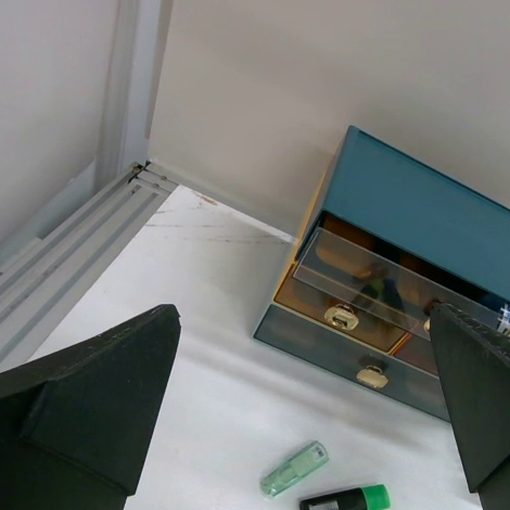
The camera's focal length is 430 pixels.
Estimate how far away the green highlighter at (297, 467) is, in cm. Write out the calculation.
True size ≈ 8.4 cm
Edges: (263, 492), (324, 448)
Apparent size = sqrt((324 - 263)^2 + (492 - 448)^2) = 75 px
Depth = focal length * true size / apparent size = 430 * 8.4 / 75 = 48.2 cm
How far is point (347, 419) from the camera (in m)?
0.541
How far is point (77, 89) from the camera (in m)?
0.603
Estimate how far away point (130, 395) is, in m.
0.114
